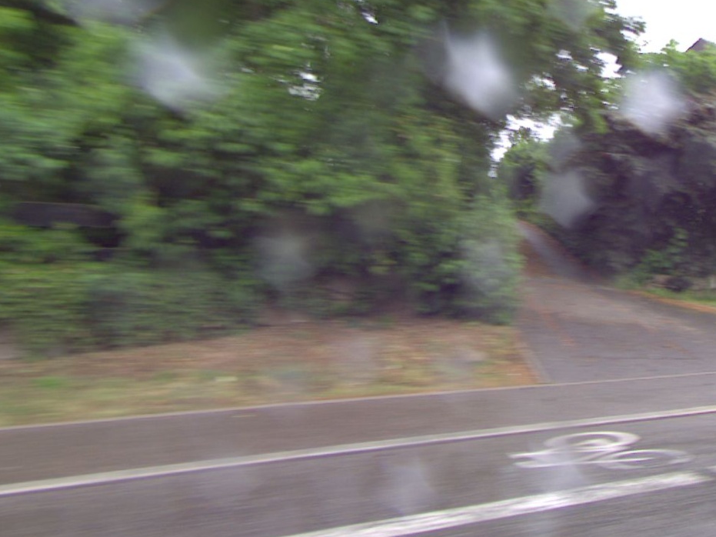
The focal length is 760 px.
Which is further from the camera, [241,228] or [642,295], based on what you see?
[642,295]

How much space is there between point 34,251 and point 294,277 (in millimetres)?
2837

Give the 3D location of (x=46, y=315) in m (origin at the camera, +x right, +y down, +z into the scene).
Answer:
(-2.96, 0.44, 7.87)

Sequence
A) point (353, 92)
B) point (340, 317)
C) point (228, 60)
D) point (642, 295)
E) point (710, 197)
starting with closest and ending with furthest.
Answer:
point (228, 60), point (353, 92), point (340, 317), point (642, 295), point (710, 197)

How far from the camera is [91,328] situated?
8148 millimetres

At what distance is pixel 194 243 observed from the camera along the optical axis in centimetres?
950

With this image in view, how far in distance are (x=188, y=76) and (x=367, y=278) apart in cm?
353

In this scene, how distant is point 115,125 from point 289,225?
2.17 meters

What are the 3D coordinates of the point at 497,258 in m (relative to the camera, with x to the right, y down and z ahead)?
(1.86, -0.14, 9.86)

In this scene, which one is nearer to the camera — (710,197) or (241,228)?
(241,228)

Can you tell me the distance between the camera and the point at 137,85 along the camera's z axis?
8673mm

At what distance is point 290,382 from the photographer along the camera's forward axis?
7441 millimetres

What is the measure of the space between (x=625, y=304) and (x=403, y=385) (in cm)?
591

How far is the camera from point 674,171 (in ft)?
48.3

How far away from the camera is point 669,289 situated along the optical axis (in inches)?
520

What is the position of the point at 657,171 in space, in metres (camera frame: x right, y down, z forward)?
(5.47, -1.70, 13.23)

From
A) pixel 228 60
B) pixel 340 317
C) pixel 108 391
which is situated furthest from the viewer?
pixel 340 317

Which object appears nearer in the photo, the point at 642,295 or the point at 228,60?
the point at 228,60

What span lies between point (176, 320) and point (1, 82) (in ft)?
9.13

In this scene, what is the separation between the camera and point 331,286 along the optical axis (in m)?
9.92

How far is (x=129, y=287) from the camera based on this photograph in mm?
8268

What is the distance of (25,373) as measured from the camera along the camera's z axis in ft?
23.5

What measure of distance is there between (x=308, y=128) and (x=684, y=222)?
909 centimetres
